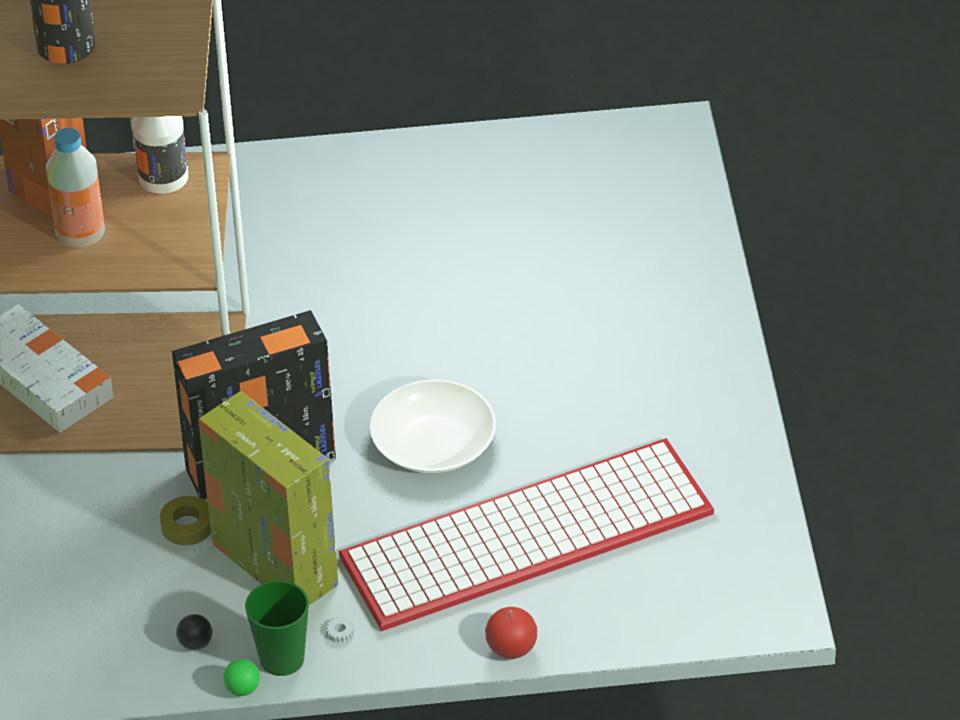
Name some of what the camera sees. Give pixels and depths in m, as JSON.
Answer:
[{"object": "box", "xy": [263, 374], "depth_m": 4.304}]

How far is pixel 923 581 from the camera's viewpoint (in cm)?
515.7

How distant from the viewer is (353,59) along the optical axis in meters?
5.986

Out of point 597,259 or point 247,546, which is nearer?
point 247,546

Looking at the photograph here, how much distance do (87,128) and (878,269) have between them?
4.260ft

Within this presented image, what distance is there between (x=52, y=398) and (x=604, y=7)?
1860mm

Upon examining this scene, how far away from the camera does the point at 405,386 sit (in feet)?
14.728

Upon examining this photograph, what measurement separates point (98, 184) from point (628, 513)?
742 mm

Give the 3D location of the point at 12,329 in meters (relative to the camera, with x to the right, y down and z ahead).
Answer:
(-0.586, -0.038, 4.564)

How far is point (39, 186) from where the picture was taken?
4.338 meters

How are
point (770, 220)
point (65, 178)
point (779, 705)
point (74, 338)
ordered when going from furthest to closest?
point (770, 220) → point (779, 705) → point (74, 338) → point (65, 178)

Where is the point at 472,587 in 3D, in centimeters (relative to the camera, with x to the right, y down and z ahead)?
(-0.9, 26.8, 428.2)

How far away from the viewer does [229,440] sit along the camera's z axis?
13.704 feet

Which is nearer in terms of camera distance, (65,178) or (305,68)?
(65,178)

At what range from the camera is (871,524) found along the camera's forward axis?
523.6 cm

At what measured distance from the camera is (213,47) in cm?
601.5

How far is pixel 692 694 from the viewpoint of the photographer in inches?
197.71

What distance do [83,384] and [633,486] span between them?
693 millimetres
